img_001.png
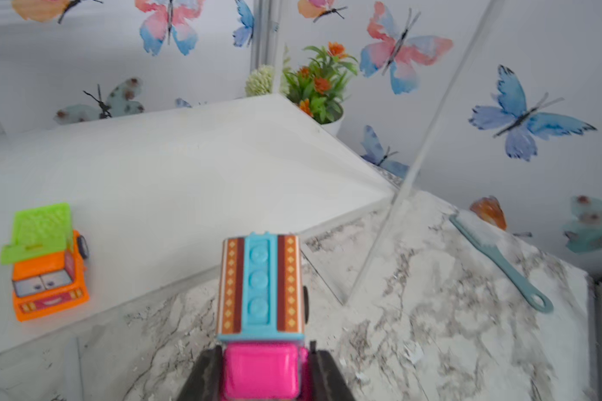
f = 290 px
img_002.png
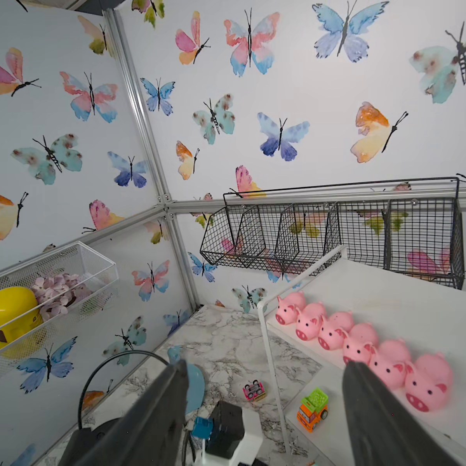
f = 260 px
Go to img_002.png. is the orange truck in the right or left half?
right
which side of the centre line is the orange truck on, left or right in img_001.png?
left
